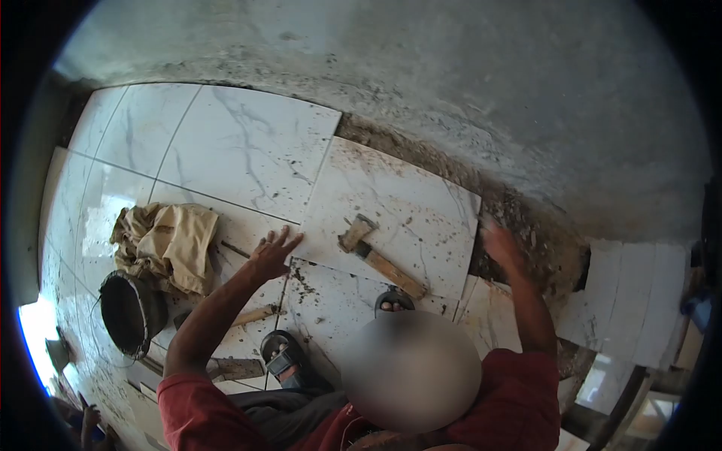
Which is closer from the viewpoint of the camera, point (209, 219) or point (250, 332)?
point (209, 219)

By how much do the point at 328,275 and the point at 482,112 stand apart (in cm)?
52.6

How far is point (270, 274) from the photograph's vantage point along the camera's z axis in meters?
0.440

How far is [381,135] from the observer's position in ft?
2.082

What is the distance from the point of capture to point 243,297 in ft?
1.185

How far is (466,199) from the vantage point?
678 millimetres

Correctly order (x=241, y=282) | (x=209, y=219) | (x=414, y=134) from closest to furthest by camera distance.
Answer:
(x=241, y=282) < (x=209, y=219) < (x=414, y=134)

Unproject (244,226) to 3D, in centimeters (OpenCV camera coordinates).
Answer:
(-31.4, -2.3, 53.4)

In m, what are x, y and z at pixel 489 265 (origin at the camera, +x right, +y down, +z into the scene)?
(0.414, 0.101, 0.702)

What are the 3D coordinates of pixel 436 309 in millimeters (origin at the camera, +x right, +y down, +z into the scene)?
(204, 220, 642)

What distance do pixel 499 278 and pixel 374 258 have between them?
50.6 cm

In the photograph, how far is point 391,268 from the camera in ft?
1.897

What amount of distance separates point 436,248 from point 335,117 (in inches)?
18.70

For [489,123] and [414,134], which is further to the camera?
[414,134]

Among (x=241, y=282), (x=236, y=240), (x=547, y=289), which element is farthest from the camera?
(x=547, y=289)

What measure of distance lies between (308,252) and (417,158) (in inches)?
16.18

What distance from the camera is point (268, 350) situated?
1.683 ft

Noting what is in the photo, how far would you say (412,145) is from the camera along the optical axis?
657 millimetres

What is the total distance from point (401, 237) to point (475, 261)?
283 mm

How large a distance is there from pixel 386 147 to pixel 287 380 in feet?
2.265

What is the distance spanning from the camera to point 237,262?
53.5 cm

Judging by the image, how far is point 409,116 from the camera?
52.5 centimetres

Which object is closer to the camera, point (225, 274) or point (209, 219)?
point (209, 219)
